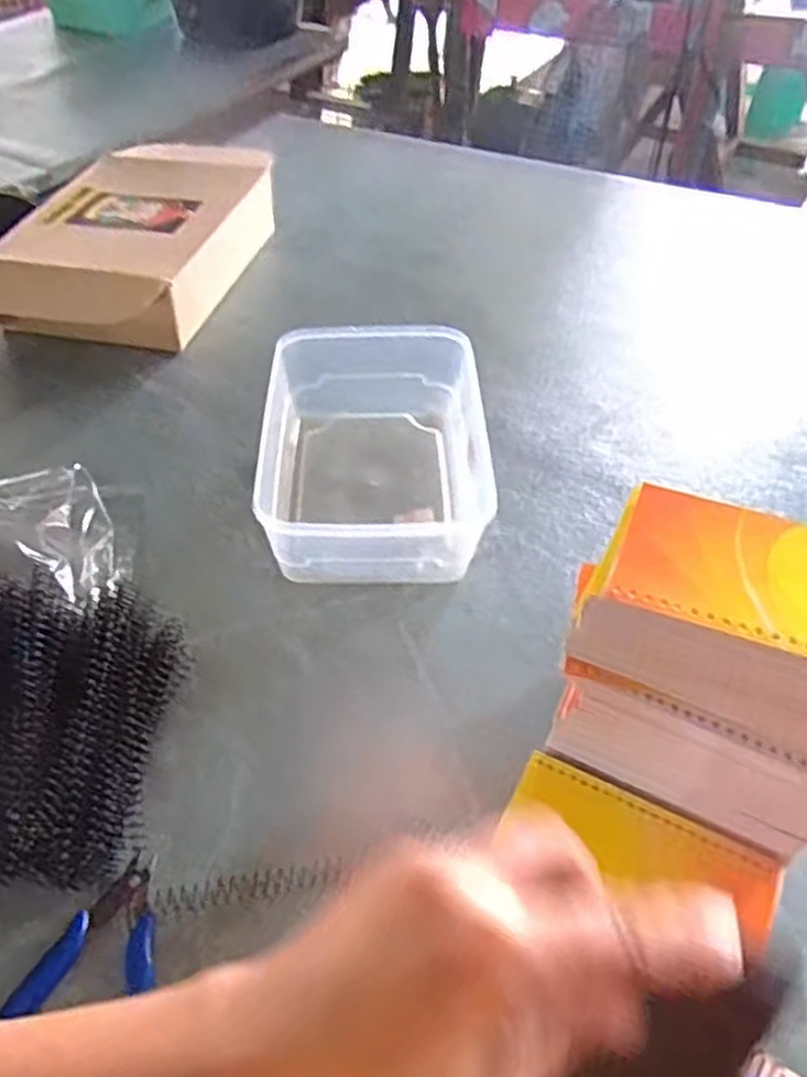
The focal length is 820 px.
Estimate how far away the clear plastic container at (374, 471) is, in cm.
62.0
